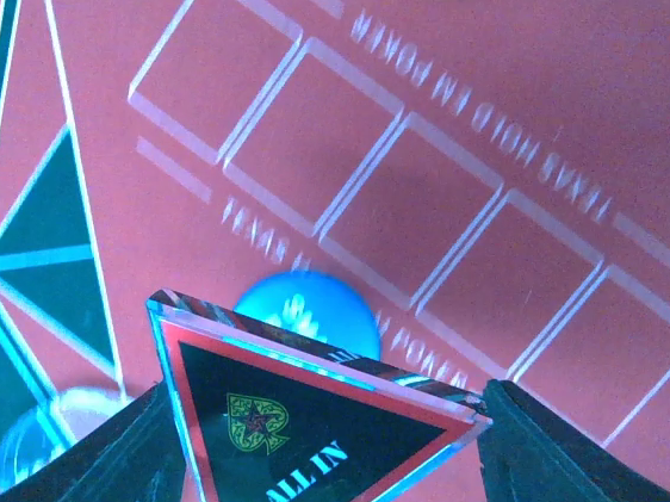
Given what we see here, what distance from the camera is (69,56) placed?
14.1cm

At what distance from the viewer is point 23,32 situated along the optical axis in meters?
0.140

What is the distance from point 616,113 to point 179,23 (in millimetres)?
132

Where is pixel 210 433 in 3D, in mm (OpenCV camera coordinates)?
(-23, 33, 84)

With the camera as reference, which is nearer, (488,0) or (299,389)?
(299,389)

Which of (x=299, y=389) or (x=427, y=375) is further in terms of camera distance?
(x=427, y=375)

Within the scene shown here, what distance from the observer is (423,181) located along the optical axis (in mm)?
141

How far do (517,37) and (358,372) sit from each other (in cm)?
11.1

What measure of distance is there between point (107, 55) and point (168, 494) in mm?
126

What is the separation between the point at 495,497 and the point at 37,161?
156mm

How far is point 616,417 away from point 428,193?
91 millimetres

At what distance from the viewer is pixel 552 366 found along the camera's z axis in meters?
0.145

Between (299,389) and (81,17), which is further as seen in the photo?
(81,17)

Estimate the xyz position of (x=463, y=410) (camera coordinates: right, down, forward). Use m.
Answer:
(0.021, 0.027, 0.079)

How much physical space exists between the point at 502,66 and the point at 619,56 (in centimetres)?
3.3

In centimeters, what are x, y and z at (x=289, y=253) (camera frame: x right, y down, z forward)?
(-1.4, 0.1, 14.5)

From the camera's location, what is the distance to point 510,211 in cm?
14.1

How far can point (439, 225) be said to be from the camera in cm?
14.2

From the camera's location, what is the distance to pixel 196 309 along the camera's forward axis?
7.9 cm

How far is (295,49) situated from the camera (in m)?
0.138

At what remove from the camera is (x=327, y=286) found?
5.66 inches
